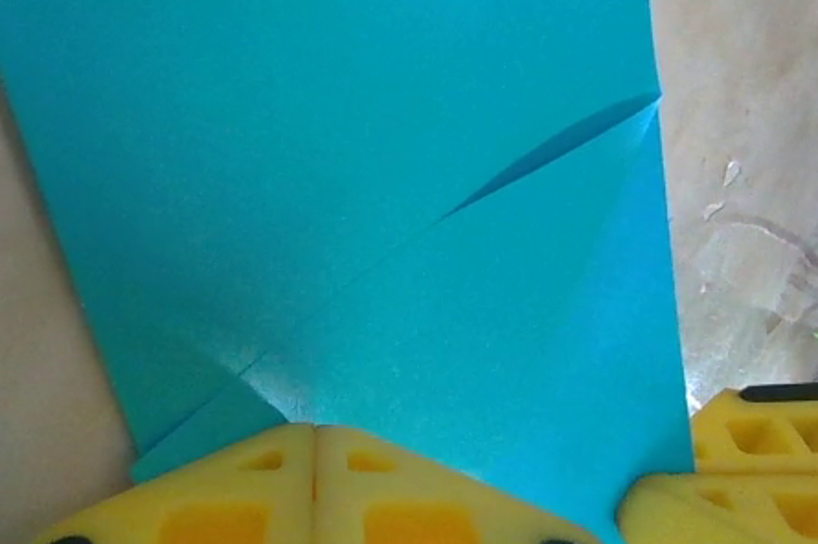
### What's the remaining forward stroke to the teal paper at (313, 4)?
Looks like 8 mm.

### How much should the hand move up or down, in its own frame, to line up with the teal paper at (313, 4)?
It's 57 mm up.

